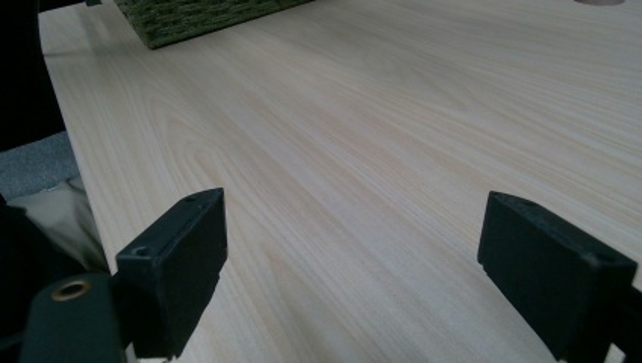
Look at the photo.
Query: In this image, is the point at [345, 183] over 30 centimeters away from the camera? (yes/no)
Result: No.
Query: Hey, which is nearer the camera, the point at [171, 218] or the point at [473, 215]?
Result: The point at [171, 218].
Query: need distance the point at [174, 283] to the point at [473, 215]
A rough figure will do.
Result: 15 centimeters.
Query: need distance the point at [171, 218] to the point at [345, 183]
A rough figure will do.
Result: 12 centimeters.
Query: Tell me if the point at [320, 82] is beyond 50 centimeters from the camera. (yes/no)
Result: No.
Query: depth from camera for the point at [61, 195]
A rough figure will do.
Result: 31 centimeters.
Query: Depth reading at the point at [174, 283]? A rough figure will do.
Result: 7 centimeters.
